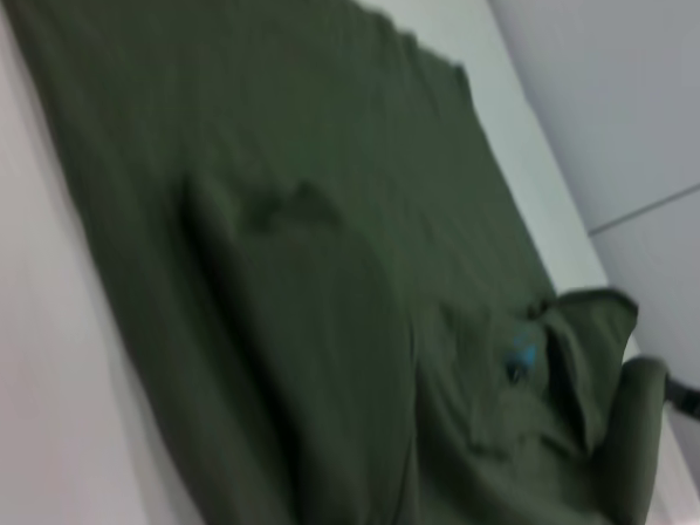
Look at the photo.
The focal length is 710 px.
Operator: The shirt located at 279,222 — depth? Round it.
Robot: approx. 26 cm
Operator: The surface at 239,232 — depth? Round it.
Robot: approx. 24 cm
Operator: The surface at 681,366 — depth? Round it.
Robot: approx. 91 cm
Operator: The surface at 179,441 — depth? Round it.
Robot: approx. 21 cm
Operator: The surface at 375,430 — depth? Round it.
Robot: approx. 25 cm
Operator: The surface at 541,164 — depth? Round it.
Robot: approx. 87 cm
